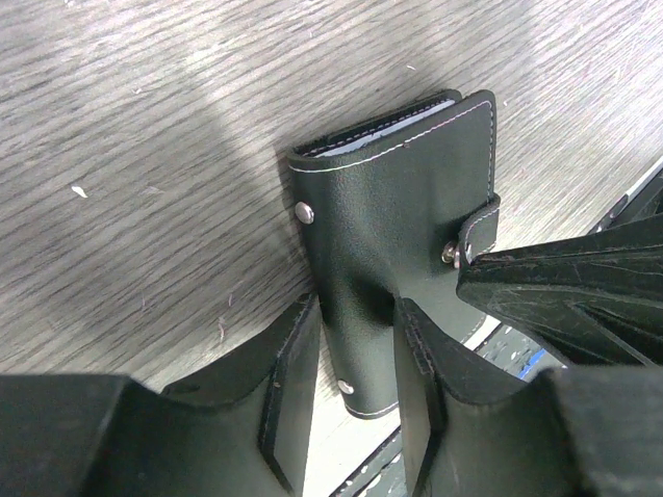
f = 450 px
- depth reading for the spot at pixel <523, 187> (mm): 209
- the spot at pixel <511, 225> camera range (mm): 216
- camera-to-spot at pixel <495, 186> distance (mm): 195
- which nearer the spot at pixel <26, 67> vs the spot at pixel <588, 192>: spot at pixel <26, 67>
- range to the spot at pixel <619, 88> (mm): 233
